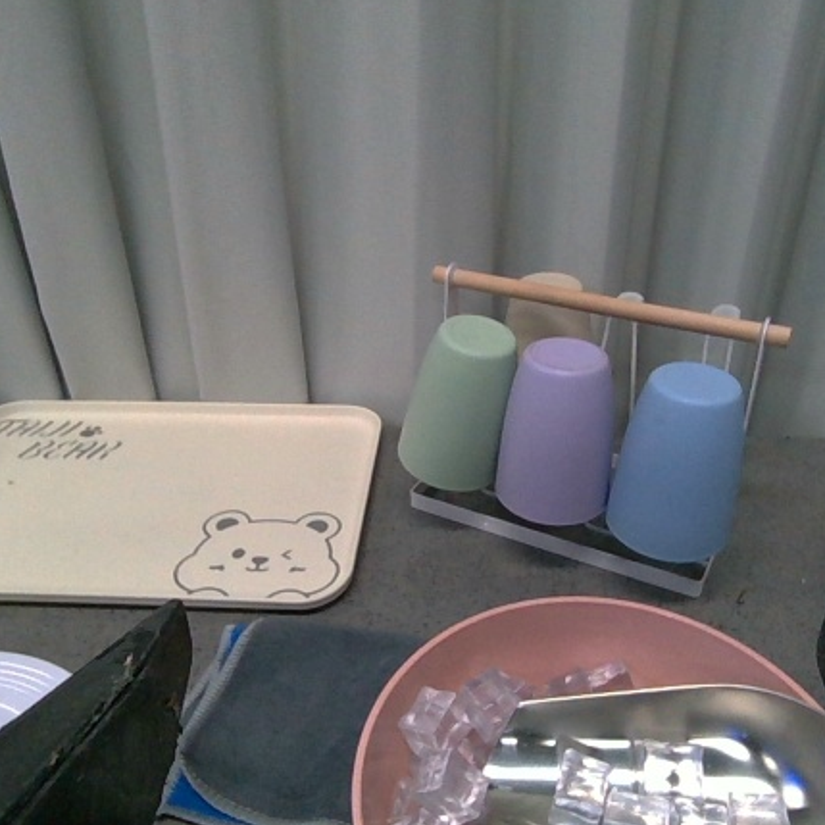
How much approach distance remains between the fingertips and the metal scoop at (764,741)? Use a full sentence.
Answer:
The forward offset of the metal scoop at (764,741) from the gripper's fingertips along the tool axis is 5.0 inches.
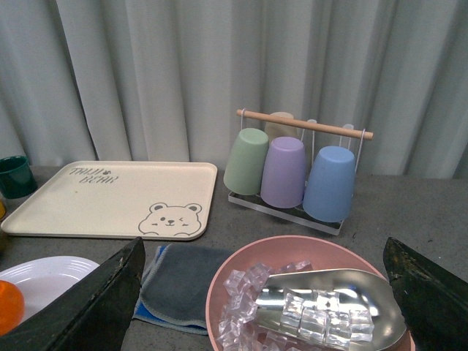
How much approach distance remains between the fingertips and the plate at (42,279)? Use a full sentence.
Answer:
The forward offset of the plate at (42,279) from the gripper's fingertips along the tool axis is 8.4 inches.
